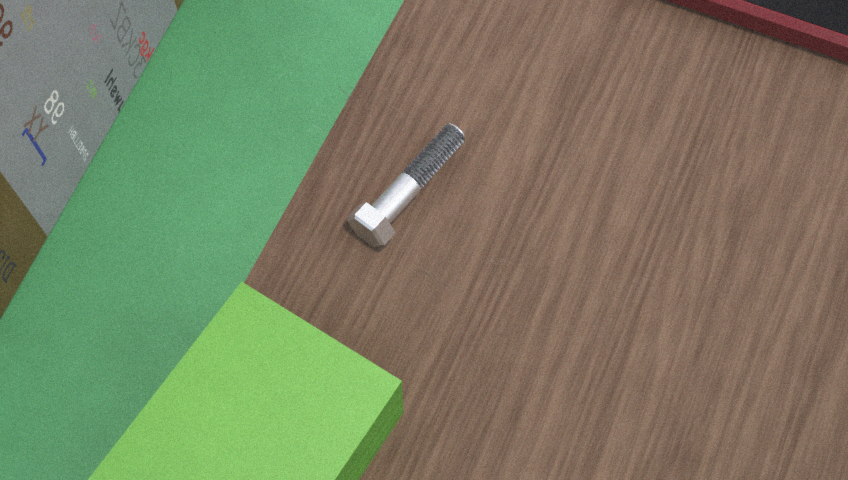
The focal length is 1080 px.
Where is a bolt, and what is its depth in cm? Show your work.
Location: (404, 188)
Endpoints: (359, 236), (463, 133)
Size in the image = sqrt((463 - 359)^2 + (236 - 133)^2) = 146 px
Actual size ≈ 3.4 cm
Depth = focal length * actual size / size in the image = 1080 * 3.4 / 146 = 25.2 cm
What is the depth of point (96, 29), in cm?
23.1
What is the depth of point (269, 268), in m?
0.237
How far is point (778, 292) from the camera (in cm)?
23.5
